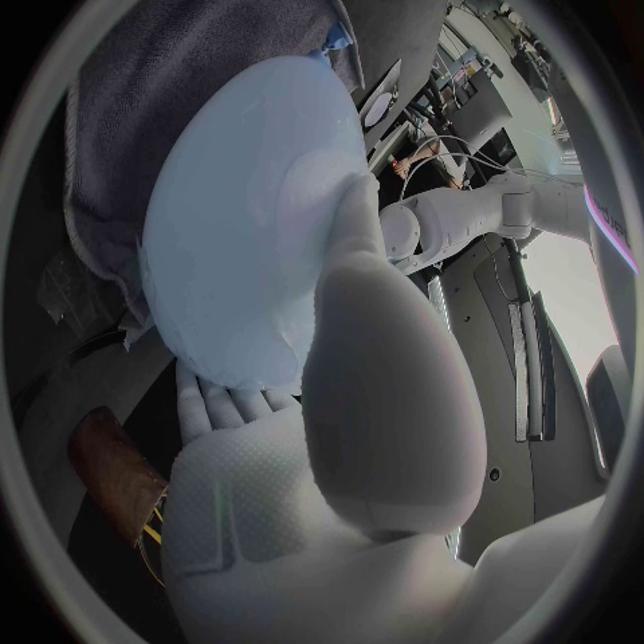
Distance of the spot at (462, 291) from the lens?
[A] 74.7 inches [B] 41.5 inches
A

